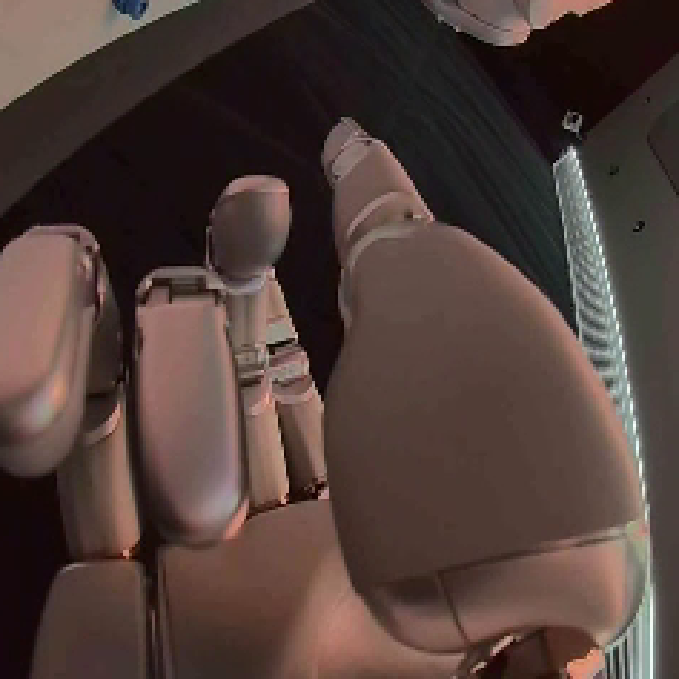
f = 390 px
Q1. what is distance of point x=207, y=18 to the camera
A1. 0.37 metres

Q2. please estimate depth for point x=674, y=147
A2. 2.09 metres

Q3. Roughly how far is point x=637, y=216 from point x=611, y=179 in the actual scene?
A3. 0.42 metres

Q4. What distance is there between point x=674, y=147 and point x=648, y=299?
A4. 1.13 metres

Q5. Out of point x=648, y=299 and point x=577, y=242, which is closer in?
A5. Point x=648, y=299

Q6. Measure how far point x=207, y=18 and point x=562, y=98 are from each other.
A6. 3.34 metres

